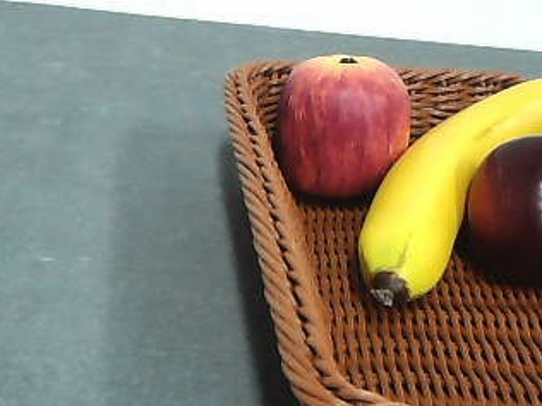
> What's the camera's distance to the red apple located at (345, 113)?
Somewhere near 37.6 centimetres.
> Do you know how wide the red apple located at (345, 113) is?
6.5 centimetres or so.
